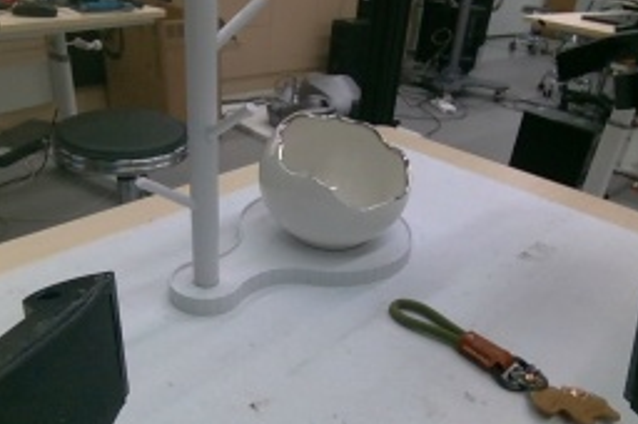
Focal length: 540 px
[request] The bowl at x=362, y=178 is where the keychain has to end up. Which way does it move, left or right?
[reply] left
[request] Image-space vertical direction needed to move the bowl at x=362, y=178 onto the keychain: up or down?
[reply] down
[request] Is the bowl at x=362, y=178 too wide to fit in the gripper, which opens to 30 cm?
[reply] no
